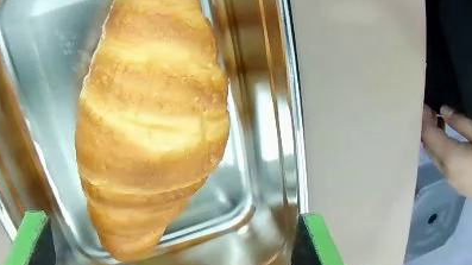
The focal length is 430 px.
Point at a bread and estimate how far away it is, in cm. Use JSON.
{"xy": [152, 106], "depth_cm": 16.1}
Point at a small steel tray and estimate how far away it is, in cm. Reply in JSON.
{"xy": [42, 23], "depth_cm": 18.6}
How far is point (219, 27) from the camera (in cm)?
20.4
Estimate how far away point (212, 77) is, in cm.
17.3
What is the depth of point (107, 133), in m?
0.164
